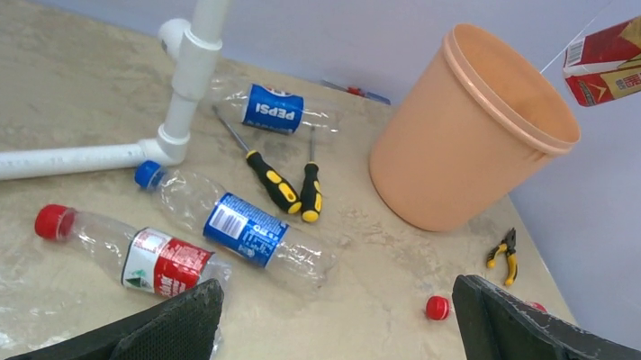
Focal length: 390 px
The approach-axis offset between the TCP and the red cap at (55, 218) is 145 millimetres.
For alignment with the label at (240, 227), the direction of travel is left.
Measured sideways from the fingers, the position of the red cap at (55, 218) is 265 millimetres left.
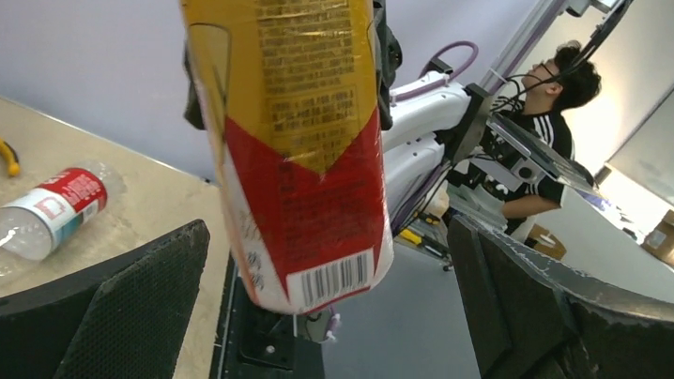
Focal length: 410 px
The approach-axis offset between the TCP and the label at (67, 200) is 167 millimetres.
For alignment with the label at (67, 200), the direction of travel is left.
